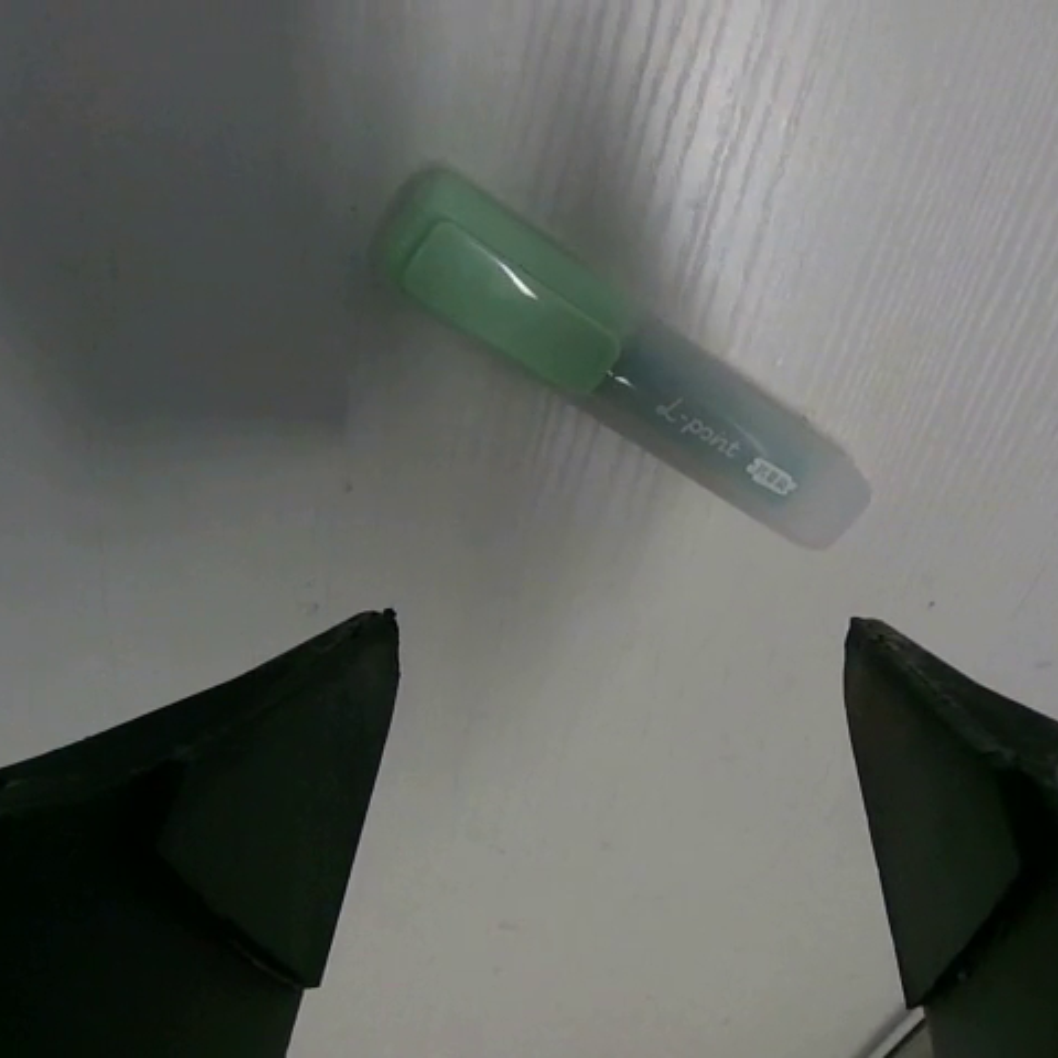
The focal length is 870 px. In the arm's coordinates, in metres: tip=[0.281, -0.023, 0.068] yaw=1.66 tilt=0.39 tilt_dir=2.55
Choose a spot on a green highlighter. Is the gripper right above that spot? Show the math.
Green highlighter: pixel (494, 276)
Where the gripper would land: (562, 476)
Gap right in the image ≈ -0.011 m
Gap up in the image ≈ 0.051 m
Image right, in the arm's axes = (cos(yaw), sin(yaw)) = (cos(1.66), sin(1.66)) = (-0.089, 0.996)
Image up, in the arm's axes = (-sin(yaw), cos(yaw)) = (-0.996, -0.089)
Move = gap right × image right + gap up × image up = -0.011 × (-0.089, 0.996) + 0.051 × (-0.996, -0.089) = (-0.050, -0.015) m
Target = tip + move = (0.281, -0.023) + (-0.050, -0.015) = (0.231, -0.038) m
Distance to move = √((-0.050)² + (-0.015)²) = 0.052 m
Lined up (within 0.02 m)? 0.052 ≥ 0.02, so no
